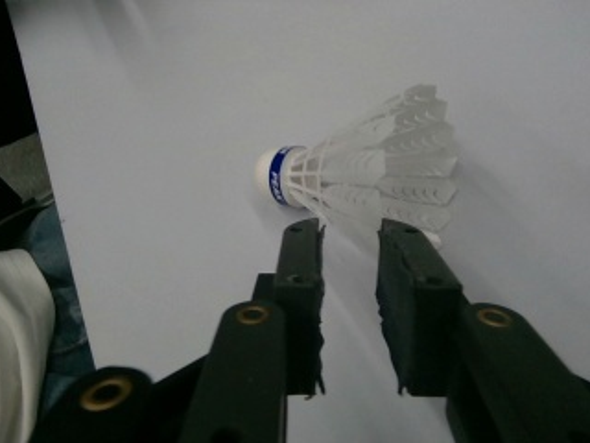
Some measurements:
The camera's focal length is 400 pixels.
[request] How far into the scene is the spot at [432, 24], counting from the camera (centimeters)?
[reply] roughly 21.5 centimeters
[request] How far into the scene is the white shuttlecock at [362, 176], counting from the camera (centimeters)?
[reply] roughly 9.7 centimeters
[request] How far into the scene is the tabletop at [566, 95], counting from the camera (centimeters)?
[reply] roughly 16.9 centimeters
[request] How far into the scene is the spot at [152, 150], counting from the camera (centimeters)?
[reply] roughly 23.3 centimeters
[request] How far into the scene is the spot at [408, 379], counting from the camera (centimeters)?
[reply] roughly 7.7 centimeters
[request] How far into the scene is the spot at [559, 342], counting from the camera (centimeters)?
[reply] roughly 12.7 centimeters
